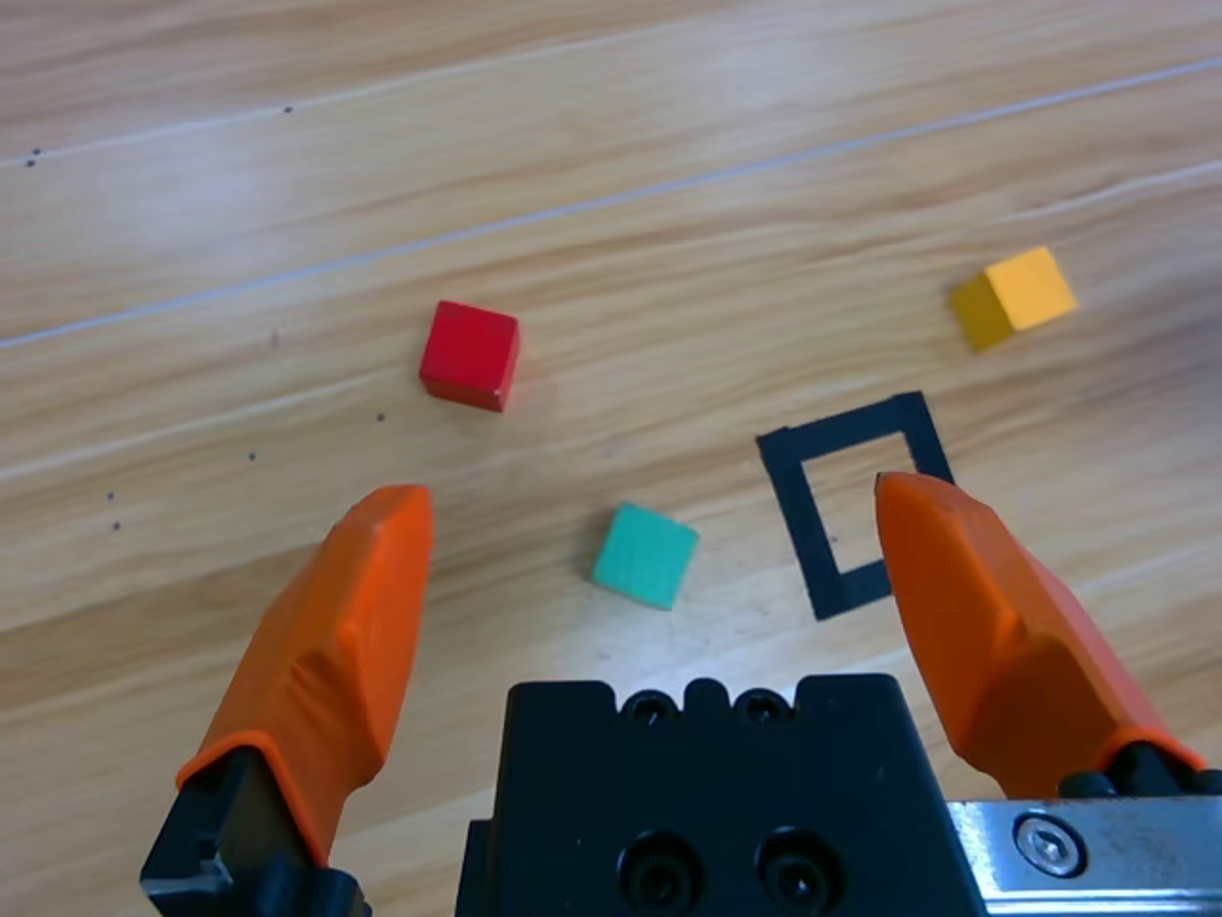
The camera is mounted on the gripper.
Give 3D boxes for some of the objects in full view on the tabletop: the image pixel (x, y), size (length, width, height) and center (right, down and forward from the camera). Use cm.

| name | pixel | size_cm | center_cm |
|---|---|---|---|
| yellow cube | [1024, 291] | [4.5, 3.9, 3.9] | [22.1, -8.6, 41.9] |

